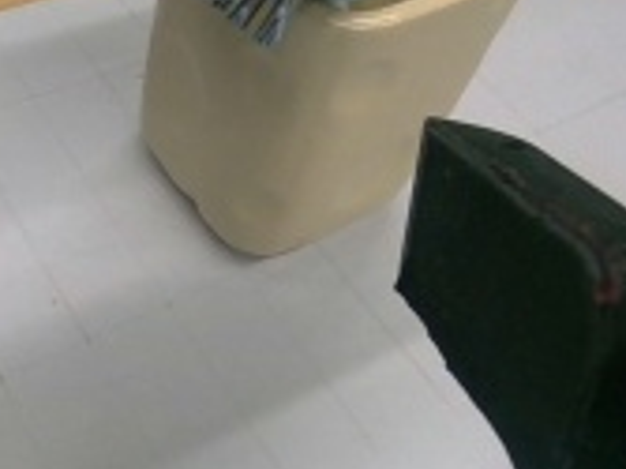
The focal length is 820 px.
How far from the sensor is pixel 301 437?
252 millimetres

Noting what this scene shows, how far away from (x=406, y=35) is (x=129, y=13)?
17.0 cm

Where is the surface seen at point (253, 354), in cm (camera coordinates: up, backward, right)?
(-3.8, -26.3, -2.0)

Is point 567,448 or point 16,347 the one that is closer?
point 567,448

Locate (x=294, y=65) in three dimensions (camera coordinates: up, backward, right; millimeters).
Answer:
(43, -209, -5)

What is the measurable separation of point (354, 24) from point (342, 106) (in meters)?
0.026

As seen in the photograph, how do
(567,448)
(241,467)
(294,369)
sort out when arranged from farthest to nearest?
1. (294,369)
2. (241,467)
3. (567,448)

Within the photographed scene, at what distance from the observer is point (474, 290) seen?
10.3 centimetres

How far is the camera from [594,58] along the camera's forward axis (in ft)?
1.325

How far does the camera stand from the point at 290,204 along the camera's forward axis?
252 millimetres

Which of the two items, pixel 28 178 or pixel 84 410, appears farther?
pixel 28 178

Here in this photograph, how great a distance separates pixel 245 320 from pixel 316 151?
68 mm

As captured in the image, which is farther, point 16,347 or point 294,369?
point 294,369

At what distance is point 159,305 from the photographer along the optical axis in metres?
0.263

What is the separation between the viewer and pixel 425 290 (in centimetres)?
11.2

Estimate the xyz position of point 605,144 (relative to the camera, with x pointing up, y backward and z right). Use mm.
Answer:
(37, -371, 117)

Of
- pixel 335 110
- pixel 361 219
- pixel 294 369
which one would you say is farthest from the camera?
pixel 361 219

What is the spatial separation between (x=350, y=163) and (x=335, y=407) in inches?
2.99

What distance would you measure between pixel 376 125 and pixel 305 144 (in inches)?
0.87

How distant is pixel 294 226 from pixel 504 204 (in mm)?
170

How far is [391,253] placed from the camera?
30.4 cm

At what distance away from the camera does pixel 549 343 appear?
90 millimetres

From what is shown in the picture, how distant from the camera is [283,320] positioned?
27.4 centimetres
